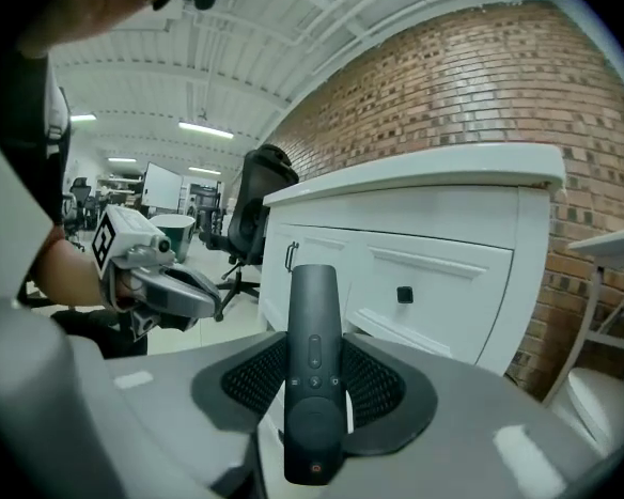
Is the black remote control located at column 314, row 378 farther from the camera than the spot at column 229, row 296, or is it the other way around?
spot at column 229, row 296

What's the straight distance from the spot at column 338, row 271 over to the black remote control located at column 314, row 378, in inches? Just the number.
13

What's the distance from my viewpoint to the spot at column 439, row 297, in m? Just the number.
0.21

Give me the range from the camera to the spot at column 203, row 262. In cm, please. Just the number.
217

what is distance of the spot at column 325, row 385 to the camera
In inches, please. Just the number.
3

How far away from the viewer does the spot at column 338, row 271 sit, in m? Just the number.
0.42

